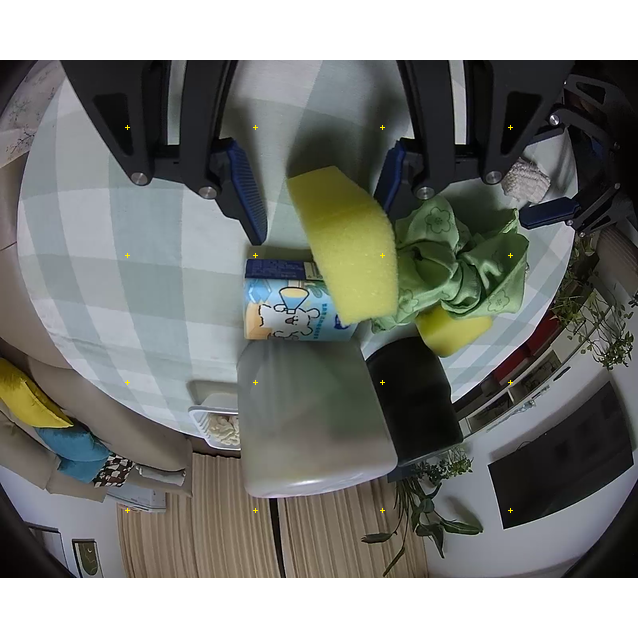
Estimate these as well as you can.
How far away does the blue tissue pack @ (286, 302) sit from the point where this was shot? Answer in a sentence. The depth is 5.4 inches.
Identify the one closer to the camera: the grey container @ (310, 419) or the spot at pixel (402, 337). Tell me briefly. Going with the grey container @ (310, 419).
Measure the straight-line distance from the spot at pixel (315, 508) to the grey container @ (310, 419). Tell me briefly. Estimated: 115.4 inches.
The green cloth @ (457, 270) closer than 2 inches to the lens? No.
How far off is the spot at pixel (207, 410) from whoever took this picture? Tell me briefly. Close to 8.8 inches.
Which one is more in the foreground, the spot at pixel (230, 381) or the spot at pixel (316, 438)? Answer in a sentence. The spot at pixel (316, 438) is in front.
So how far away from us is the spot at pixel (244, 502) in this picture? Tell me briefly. Depth: 73.4 inches.
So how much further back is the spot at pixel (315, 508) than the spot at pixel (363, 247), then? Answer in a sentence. The gap is 76.2 inches.
